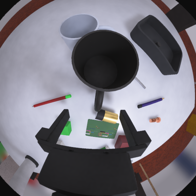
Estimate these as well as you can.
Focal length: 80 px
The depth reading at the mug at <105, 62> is 0.17 meters.
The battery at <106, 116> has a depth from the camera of 0.17 meters.
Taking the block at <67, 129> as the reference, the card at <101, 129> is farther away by 0.03 meters.
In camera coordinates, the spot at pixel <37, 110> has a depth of 0.18 meters.
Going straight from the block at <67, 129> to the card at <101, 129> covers 0.09 meters.
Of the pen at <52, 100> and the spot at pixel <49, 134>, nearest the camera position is the spot at pixel <49, 134>.
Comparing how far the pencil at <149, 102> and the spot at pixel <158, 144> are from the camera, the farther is the spot at pixel <158, 144>.
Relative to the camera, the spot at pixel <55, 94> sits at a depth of 0.18 meters.
